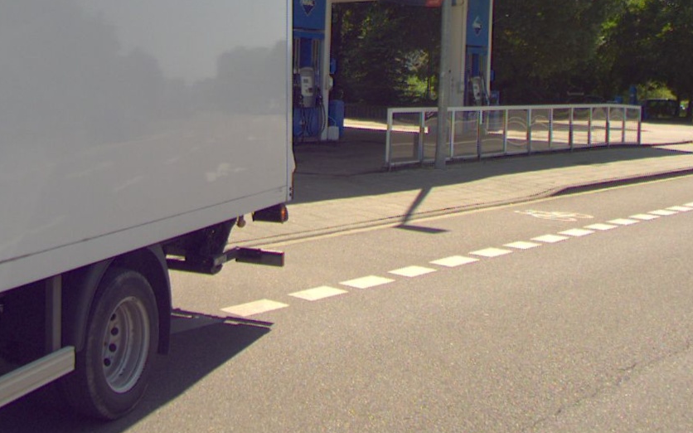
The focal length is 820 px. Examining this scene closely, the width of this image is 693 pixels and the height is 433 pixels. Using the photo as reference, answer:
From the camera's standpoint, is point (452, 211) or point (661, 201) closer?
point (452, 211)

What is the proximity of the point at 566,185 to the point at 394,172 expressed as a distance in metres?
2.71

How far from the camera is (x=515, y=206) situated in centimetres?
1252

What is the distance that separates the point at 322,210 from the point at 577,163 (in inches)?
342

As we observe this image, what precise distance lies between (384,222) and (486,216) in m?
1.48

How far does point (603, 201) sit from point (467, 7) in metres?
12.1

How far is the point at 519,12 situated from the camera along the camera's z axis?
40296 millimetres

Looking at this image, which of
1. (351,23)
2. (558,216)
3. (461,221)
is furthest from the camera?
(351,23)

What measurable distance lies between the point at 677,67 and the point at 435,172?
45677mm

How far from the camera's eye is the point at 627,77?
61799 millimetres

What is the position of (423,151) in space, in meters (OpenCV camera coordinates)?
(1.61, -1.42, 19.02)

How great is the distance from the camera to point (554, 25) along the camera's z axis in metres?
41.0

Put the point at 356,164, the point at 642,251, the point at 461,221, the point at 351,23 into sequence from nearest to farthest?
1. the point at 642,251
2. the point at 461,221
3. the point at 356,164
4. the point at 351,23

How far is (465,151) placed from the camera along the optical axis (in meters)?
19.7

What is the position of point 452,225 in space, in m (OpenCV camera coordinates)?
(1.20, 0.07, 10.49)

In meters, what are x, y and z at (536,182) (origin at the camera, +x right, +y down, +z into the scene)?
(3.06, -0.62, 14.88)

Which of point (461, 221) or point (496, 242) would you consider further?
point (461, 221)

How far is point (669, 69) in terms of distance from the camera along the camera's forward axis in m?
55.2

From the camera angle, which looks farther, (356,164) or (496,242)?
(356,164)

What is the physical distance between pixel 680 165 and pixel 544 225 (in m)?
9.66

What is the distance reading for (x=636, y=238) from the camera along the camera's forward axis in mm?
10174

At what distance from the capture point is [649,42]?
5532cm

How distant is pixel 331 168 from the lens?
15.1 meters
